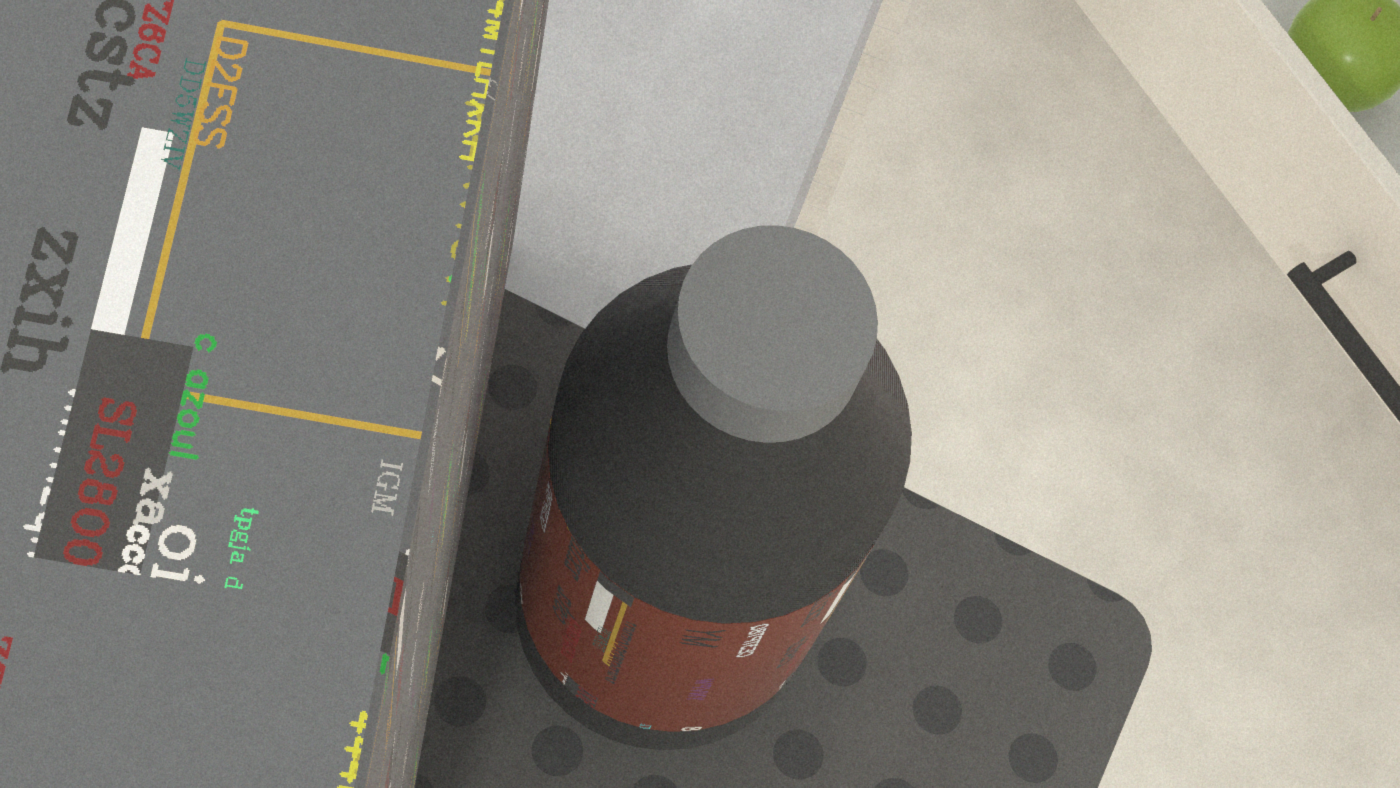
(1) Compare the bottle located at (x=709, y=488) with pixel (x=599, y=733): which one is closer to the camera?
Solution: The bottle located at (x=709, y=488).
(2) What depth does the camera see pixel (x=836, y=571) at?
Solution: 39.9 centimetres.
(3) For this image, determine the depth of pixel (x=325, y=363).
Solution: 21.1 centimetres.
